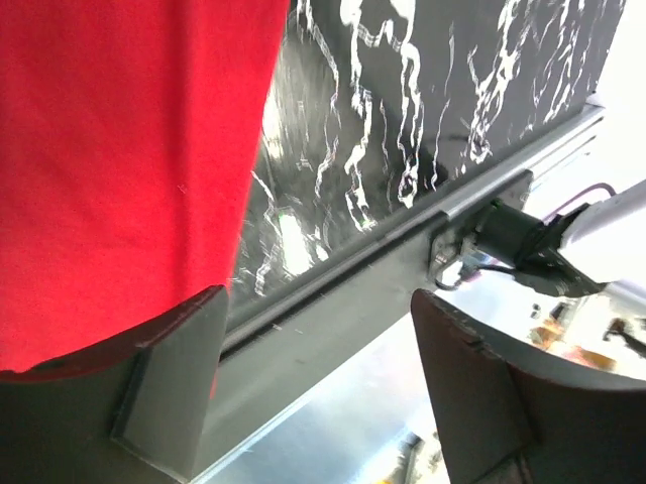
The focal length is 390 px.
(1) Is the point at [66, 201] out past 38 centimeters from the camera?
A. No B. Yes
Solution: A. No
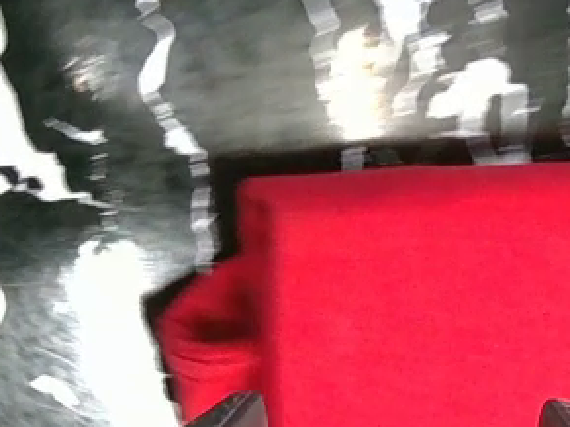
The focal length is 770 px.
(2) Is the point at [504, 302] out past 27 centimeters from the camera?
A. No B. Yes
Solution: A. No
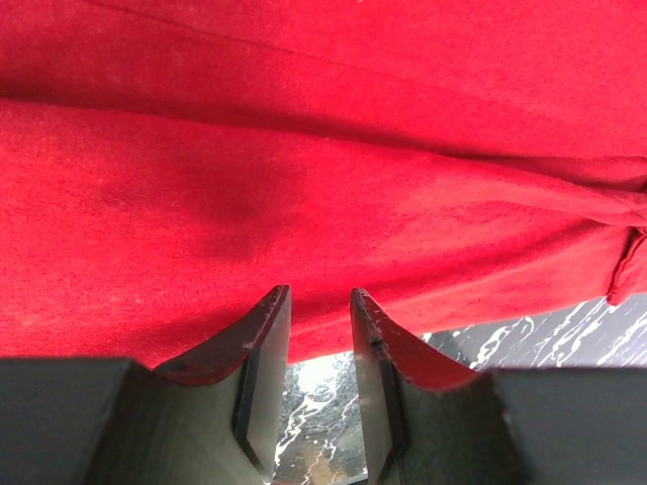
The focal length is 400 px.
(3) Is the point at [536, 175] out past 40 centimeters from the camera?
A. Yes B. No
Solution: B. No
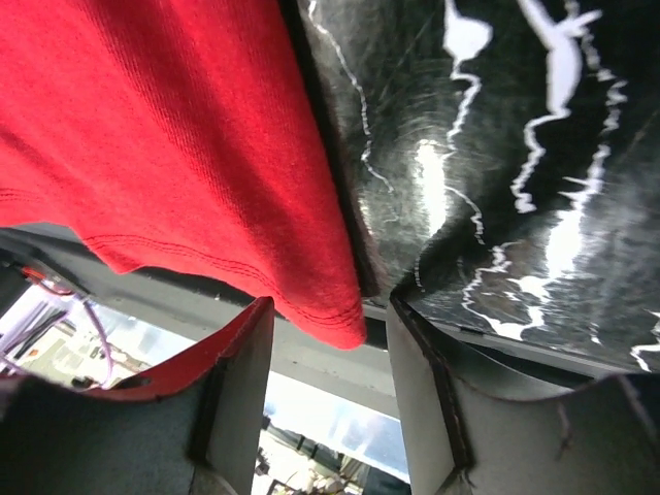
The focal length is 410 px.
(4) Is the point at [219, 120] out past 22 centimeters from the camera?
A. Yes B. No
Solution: B. No
